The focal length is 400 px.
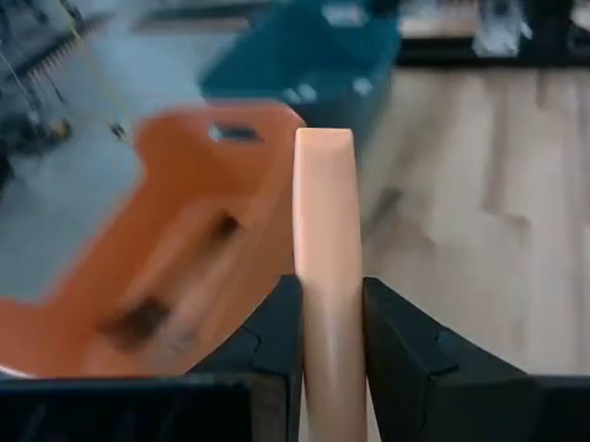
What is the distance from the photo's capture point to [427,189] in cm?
42.1

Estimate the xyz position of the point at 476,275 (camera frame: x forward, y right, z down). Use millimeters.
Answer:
(340, 156, 47)

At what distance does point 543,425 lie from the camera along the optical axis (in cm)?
3.6

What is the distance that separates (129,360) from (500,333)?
305mm

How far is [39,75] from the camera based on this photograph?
327.5cm

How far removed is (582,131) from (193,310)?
0.451 meters

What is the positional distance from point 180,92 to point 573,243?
2662 millimetres

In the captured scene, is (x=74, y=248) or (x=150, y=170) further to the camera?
(x=74, y=248)

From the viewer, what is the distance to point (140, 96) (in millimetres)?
2736

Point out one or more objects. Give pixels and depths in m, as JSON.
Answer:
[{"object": "orange-handled fork", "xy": [326, 221], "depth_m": 0.105}]

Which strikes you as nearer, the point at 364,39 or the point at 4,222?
the point at 364,39

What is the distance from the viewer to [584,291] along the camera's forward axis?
1.019 ft

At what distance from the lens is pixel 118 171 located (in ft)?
7.056

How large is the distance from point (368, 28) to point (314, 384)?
0.560 m

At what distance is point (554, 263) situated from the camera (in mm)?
332

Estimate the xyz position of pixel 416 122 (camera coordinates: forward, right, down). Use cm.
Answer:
(50.5, 15.4, -12.6)

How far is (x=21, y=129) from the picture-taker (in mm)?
2652

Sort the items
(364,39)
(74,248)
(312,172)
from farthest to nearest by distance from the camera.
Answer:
1. (74,248)
2. (364,39)
3. (312,172)
